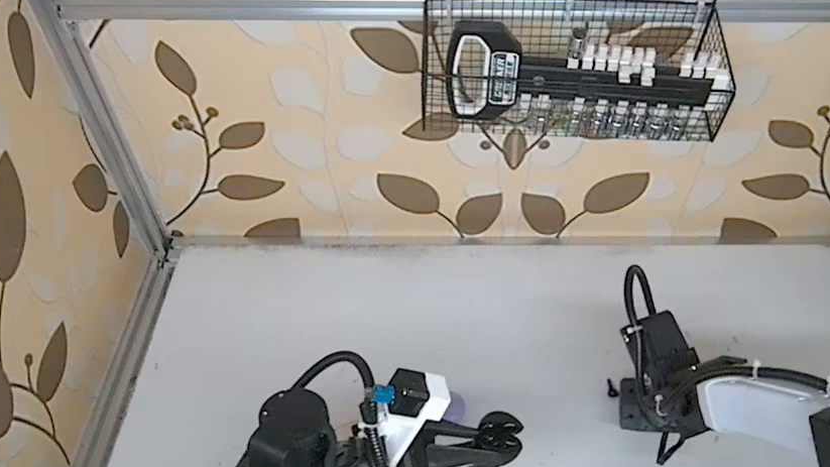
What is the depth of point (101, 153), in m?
1.098
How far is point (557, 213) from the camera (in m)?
1.224
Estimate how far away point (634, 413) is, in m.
0.926
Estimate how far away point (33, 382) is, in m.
0.934
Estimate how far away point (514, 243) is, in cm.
125.5
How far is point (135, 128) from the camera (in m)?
1.102
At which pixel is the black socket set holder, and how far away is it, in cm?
(491, 73), 84.7 cm
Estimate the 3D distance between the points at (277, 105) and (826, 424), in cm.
83.9
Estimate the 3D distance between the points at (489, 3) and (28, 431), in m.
0.779
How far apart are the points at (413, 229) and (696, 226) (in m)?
0.471
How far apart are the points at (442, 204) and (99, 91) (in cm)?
52.0
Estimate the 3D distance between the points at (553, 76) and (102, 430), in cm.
78.6
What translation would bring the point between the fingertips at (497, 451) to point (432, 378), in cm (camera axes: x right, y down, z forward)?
-5.9, -7.5, -7.6
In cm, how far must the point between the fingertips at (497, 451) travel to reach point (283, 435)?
21.1
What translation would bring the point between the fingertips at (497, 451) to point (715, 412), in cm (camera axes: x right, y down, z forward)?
21.0, -3.6, 1.0
